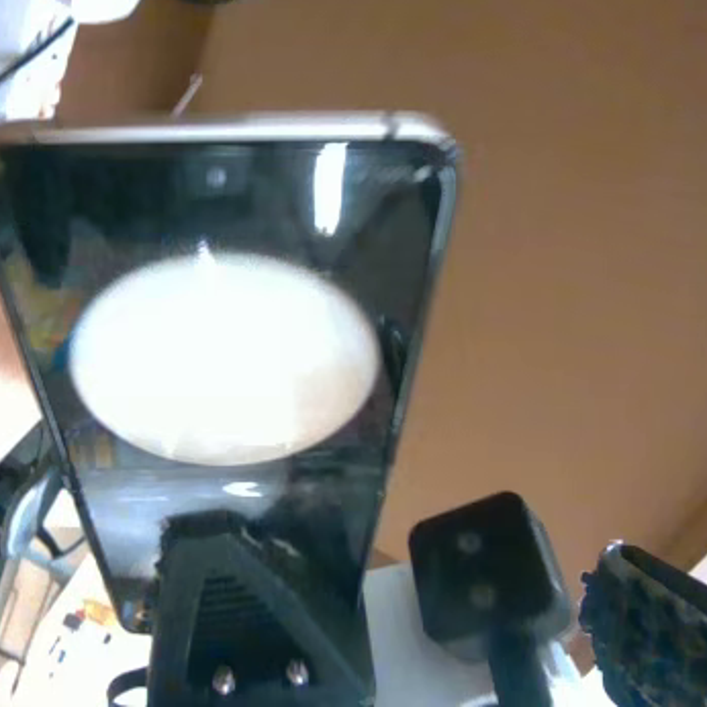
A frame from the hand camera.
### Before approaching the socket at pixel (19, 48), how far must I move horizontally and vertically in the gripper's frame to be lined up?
Move the gripper 14 centimeters left and 6 centimeters up.

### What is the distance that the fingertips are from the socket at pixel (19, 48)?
I'd put it at 34 centimeters.

